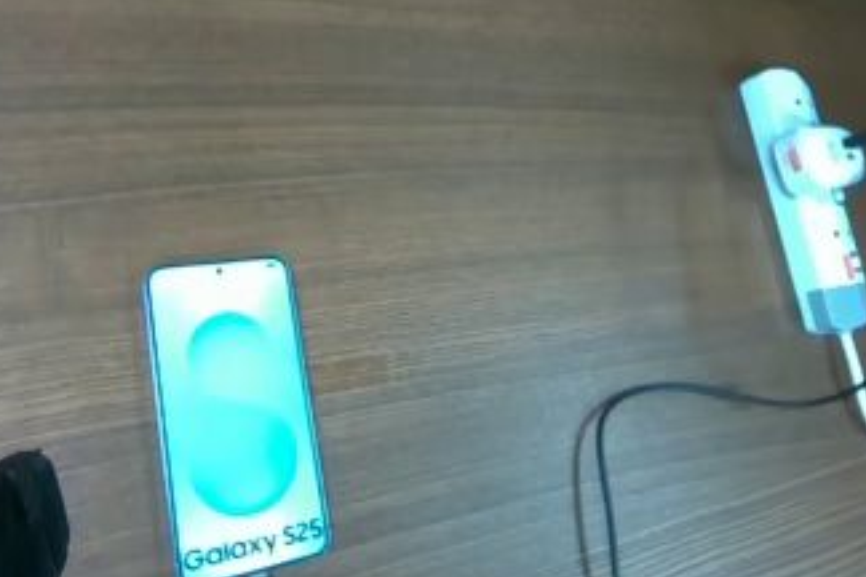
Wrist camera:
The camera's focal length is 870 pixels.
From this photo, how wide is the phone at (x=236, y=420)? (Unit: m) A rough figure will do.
0.07 m
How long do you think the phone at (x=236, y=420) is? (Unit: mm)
144 mm
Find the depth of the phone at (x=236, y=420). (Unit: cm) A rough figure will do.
41 cm
